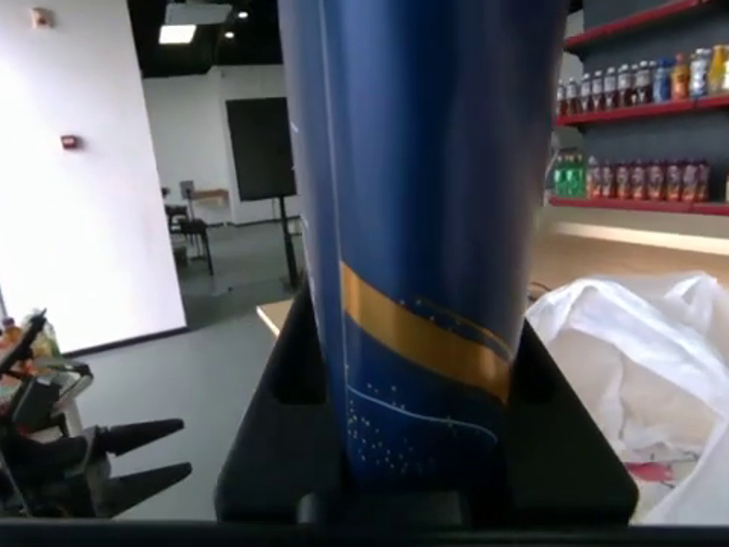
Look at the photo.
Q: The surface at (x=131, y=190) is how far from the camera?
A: about 4.09 m
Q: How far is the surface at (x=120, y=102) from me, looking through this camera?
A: about 3.98 m
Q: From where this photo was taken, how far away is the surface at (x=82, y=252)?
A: about 4.03 m
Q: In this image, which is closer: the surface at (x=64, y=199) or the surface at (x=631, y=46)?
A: the surface at (x=631, y=46)
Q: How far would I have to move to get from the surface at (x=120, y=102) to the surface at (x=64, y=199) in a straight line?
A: about 0.90 m
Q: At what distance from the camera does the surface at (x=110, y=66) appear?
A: about 3.92 m
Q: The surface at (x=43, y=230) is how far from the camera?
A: about 3.90 m
